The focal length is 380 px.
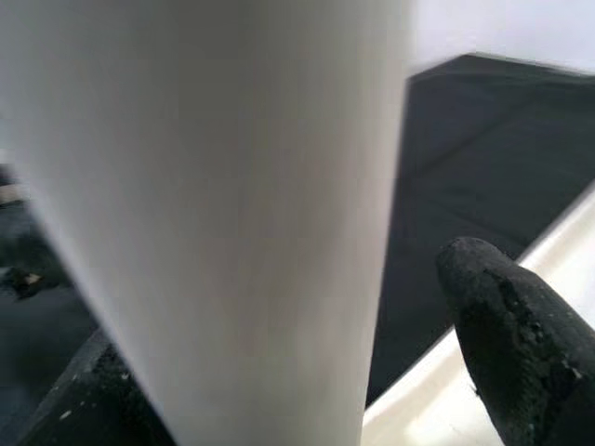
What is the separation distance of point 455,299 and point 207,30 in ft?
0.267

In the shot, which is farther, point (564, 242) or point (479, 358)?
point (564, 242)

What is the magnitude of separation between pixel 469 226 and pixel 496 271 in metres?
0.264

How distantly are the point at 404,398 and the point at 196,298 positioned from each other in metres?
0.164

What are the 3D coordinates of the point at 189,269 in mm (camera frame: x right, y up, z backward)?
(-22, -10, -75)

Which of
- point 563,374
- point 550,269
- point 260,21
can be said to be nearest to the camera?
point 563,374

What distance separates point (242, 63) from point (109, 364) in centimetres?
6.7

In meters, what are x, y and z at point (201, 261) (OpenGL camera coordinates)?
(-0.019, -0.009, -0.076)

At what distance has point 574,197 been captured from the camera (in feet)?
1.134

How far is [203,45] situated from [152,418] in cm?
7.6

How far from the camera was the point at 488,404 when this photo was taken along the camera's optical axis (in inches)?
2.75

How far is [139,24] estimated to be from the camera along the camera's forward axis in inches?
3.29

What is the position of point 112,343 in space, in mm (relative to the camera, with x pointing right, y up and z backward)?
(-30, -20, -61)

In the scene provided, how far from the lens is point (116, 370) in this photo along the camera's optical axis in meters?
0.061

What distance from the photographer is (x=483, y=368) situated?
0.239 feet

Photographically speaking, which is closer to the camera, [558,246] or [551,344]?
[551,344]

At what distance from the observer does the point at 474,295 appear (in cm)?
7.7

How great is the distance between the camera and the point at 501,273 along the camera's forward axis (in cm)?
7.3

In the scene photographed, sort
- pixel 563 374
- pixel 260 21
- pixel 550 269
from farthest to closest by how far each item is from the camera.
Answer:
pixel 550 269 → pixel 260 21 → pixel 563 374

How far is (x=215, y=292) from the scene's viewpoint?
0.071 metres

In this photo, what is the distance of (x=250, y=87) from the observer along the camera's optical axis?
0.289 feet

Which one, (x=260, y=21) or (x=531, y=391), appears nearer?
(x=531, y=391)

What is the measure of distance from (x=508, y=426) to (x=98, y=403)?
0.224 ft
